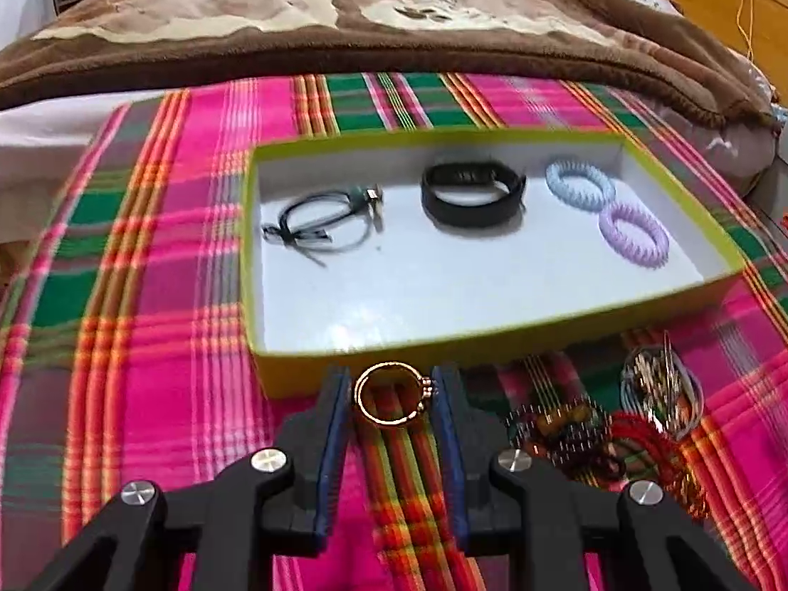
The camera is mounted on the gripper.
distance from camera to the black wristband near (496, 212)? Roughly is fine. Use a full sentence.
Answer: In this image, the depth of the black wristband near (496, 212) is roughly 25 cm.
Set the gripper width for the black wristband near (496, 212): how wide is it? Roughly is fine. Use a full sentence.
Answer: Width-wise, the black wristband near (496, 212) comes in at 6 cm.
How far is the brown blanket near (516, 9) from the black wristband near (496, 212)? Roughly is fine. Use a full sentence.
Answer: Going straight from the brown blanket near (516, 9) to the black wristband near (496, 212) covers 108 cm.
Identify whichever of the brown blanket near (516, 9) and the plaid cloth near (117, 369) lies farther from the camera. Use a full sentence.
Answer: Between the brown blanket near (516, 9) and the plaid cloth near (117, 369), the more distant from the lens is the brown blanket.
